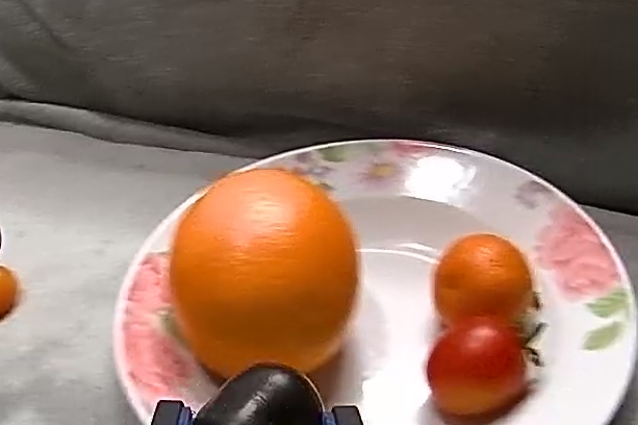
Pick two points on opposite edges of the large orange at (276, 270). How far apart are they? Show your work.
Physical size ~ 5.9 cm
Endpoints: (169, 277), (358, 265)
Size in the image = sqrt((358 - 169)**2 + (277 - 265)**2) = 189 px
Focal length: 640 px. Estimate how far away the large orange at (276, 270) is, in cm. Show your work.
Depth = focal length * physical size / size in the image = 640 * 5.9 / 189 = 20.0 cm
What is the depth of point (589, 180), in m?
0.267
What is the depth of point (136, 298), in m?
0.227
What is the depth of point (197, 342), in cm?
20.0
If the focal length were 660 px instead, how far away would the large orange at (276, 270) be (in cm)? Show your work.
Depth = focal length * physical size / size in the image = 660 * 5.9 / 189 = 20.6 cm
